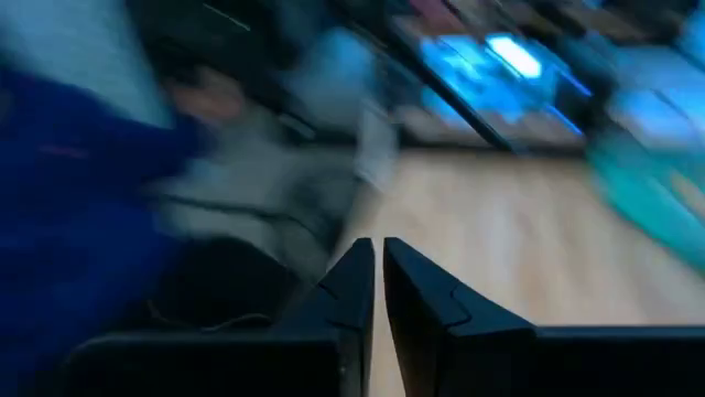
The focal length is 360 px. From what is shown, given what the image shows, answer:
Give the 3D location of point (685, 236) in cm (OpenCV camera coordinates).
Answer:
(41.7, 5.0, 44.7)

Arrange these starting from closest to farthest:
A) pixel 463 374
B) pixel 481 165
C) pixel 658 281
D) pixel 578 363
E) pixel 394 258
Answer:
pixel 578 363 → pixel 463 374 → pixel 394 258 → pixel 658 281 → pixel 481 165

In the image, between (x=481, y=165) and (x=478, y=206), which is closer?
(x=478, y=206)

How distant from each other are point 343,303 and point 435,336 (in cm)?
1.8

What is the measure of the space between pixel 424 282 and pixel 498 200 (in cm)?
53.7

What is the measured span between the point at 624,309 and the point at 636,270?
6.6 cm

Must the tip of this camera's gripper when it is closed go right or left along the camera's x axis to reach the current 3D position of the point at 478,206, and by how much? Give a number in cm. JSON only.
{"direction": "right", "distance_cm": 18.6}

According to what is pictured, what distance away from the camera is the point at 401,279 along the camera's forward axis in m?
0.086

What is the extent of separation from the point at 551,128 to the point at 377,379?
535 millimetres

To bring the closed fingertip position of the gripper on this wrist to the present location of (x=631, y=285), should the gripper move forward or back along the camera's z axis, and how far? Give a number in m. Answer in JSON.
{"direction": "forward", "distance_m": 0.316}

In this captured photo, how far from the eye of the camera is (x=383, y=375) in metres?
0.378

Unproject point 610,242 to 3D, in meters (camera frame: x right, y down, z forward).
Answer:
(0.346, 0.061, 0.478)

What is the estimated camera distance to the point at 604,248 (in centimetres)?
47.1

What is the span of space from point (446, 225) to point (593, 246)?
0.630 ft

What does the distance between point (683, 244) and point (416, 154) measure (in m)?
0.408

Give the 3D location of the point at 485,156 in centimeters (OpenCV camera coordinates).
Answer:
(24.5, -7.5, 66.6)

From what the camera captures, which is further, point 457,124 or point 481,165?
point 457,124

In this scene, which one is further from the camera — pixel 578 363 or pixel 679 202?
pixel 679 202

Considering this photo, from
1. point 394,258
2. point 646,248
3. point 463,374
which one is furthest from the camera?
point 646,248

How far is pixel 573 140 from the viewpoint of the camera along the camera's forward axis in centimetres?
63.5

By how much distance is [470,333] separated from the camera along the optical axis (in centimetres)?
5.7

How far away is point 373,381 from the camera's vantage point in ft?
1.224

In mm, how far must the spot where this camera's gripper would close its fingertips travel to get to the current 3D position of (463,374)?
53

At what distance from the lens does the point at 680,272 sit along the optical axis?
0.429 meters

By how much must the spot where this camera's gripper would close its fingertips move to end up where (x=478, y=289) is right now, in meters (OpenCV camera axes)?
(0.146, 0.096, 0.337)

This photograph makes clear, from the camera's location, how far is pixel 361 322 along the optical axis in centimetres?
6.2

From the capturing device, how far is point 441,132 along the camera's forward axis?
0.706 meters
